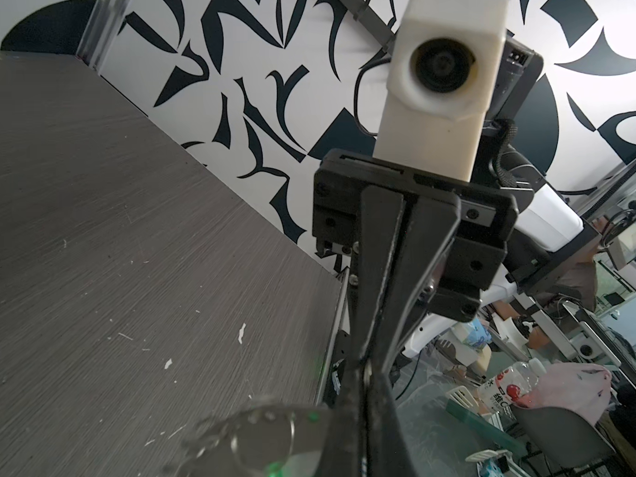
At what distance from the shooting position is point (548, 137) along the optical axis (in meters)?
0.589

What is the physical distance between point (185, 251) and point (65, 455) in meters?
0.273

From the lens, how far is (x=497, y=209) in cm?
14.4

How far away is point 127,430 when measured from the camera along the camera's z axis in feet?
1.176

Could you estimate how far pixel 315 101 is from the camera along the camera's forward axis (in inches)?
26.46

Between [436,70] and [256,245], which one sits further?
[256,245]

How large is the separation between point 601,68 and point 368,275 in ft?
2.449

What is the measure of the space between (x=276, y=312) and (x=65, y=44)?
661mm

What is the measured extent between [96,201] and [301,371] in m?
0.392

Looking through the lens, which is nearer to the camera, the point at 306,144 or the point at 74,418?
the point at 74,418

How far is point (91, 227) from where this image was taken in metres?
0.471

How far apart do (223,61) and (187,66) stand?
0.086m

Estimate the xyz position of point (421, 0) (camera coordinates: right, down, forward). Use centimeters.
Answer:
(3.4, -7.4, 9.4)

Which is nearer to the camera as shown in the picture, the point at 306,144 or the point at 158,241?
the point at 158,241

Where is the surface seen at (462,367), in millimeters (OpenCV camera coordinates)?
(398, 325, 814)

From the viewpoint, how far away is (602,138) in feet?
1.852

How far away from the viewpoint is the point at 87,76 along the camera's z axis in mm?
667

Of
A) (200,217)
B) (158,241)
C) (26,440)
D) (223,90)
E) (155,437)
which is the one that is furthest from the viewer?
(223,90)

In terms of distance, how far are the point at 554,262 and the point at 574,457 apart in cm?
126.9

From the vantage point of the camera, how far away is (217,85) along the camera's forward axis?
707 mm

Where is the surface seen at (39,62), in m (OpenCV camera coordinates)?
(-0.488, -0.296, 0.610)

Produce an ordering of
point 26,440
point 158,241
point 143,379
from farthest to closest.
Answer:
point 158,241, point 143,379, point 26,440

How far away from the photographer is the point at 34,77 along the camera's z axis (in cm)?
58.0
